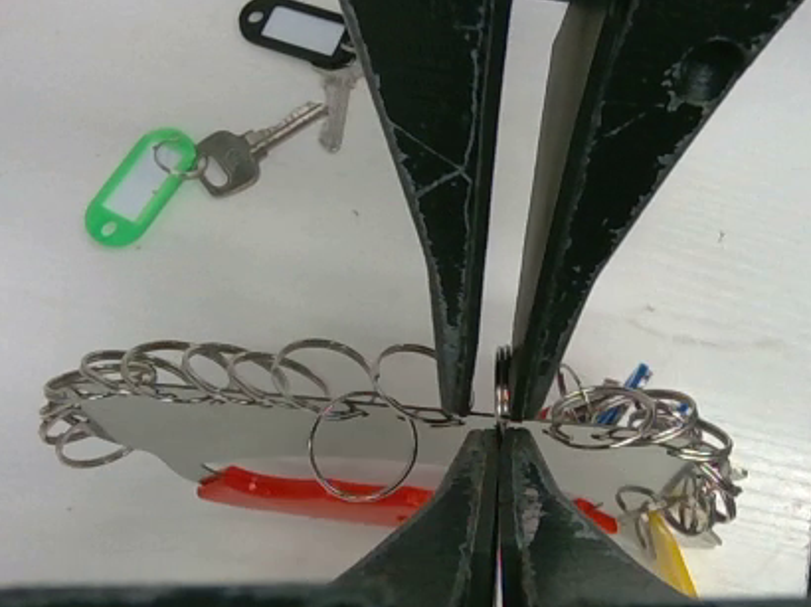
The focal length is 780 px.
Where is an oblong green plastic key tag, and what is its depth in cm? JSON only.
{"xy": [157, 165], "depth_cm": 26.9}
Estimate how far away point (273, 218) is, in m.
0.267
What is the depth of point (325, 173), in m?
0.274
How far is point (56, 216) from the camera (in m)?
0.262
